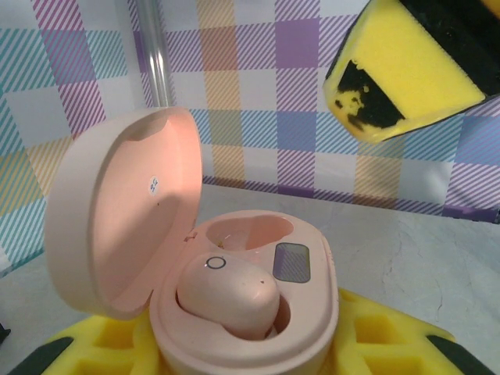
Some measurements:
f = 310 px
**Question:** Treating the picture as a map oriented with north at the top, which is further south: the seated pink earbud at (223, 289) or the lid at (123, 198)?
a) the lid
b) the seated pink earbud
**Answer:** b) the seated pink earbud

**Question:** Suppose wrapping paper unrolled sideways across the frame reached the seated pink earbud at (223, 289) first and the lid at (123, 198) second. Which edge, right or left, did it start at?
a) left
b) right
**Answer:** b) right

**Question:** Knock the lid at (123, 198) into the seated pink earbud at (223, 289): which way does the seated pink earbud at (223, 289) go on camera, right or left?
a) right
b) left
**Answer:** a) right

